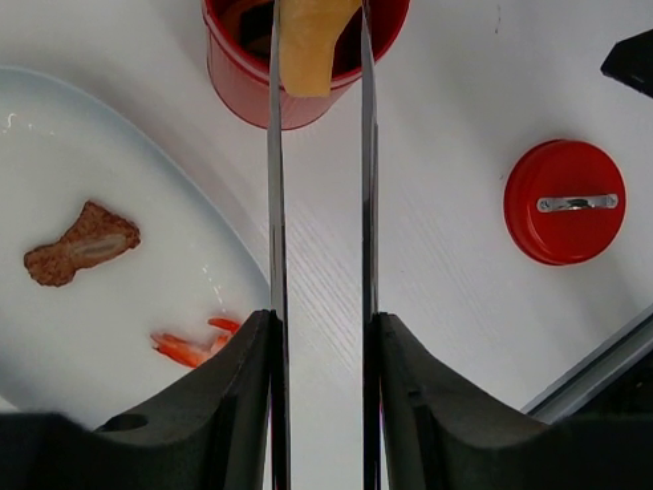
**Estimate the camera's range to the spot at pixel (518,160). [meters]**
0.443 m

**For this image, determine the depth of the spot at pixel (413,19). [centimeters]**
41.7 cm

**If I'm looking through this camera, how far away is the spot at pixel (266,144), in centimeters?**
40.2 cm

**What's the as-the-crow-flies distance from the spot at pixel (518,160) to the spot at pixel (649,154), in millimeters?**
134 mm

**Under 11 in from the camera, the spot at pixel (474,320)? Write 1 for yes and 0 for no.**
0

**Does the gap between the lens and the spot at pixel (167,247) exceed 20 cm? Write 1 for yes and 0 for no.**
1

